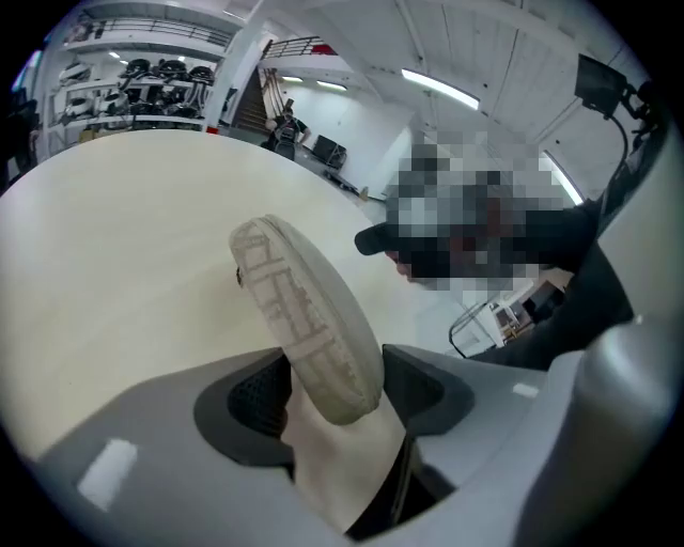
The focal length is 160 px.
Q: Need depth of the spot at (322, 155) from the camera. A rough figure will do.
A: The depth is 400 centimetres.
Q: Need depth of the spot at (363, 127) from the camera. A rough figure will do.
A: The depth is 358 centimetres.
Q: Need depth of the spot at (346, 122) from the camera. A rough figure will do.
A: The depth is 369 centimetres.
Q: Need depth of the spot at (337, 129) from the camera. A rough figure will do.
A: The depth is 391 centimetres.
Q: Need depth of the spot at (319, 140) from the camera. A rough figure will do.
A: The depth is 386 centimetres.
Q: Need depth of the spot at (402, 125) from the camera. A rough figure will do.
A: The depth is 313 centimetres.
